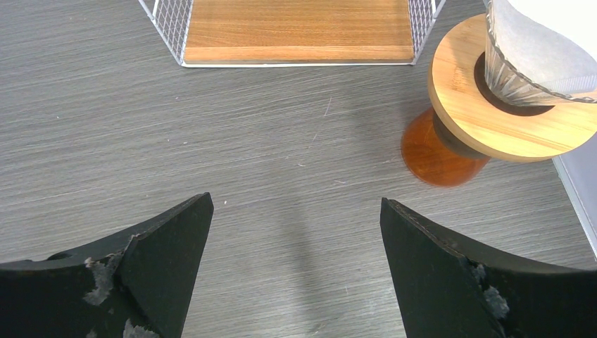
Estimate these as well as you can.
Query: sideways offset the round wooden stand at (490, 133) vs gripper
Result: 13.2 cm to the right
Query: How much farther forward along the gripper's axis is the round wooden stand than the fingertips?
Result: around 6.8 cm
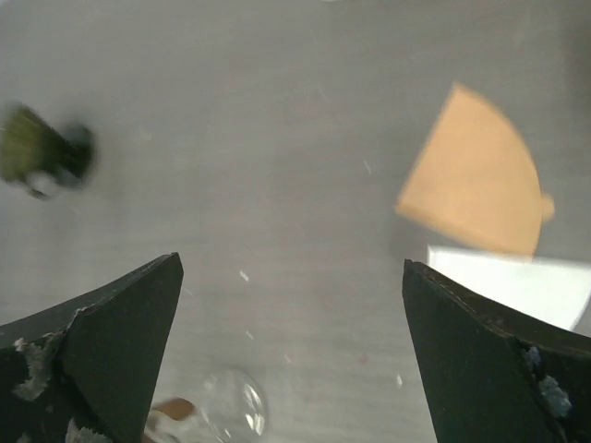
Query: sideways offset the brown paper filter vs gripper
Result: 14.4 cm to the right
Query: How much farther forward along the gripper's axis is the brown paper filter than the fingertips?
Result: around 14.4 cm
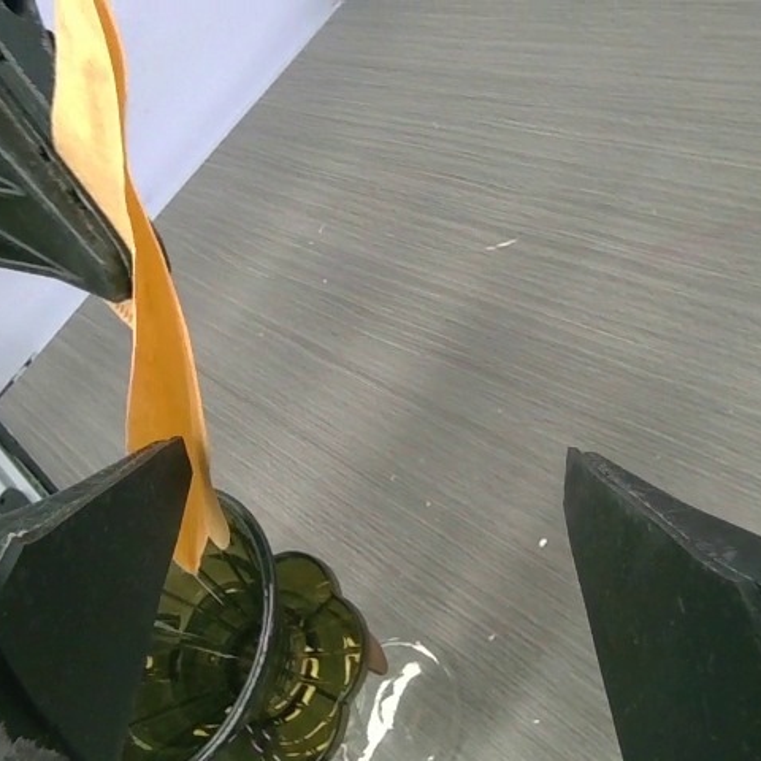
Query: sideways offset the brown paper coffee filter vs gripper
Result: 4.8 cm to the left
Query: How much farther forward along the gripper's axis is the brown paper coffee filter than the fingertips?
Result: around 1.2 cm
